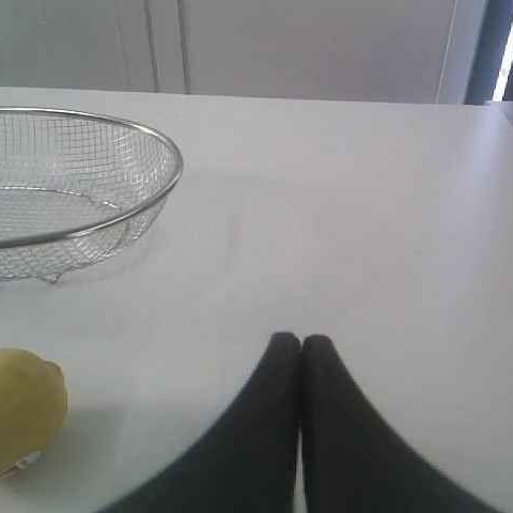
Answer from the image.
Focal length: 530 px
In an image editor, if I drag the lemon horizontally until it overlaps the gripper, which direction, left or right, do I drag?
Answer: Right
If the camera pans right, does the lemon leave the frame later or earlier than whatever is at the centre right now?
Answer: Earlier
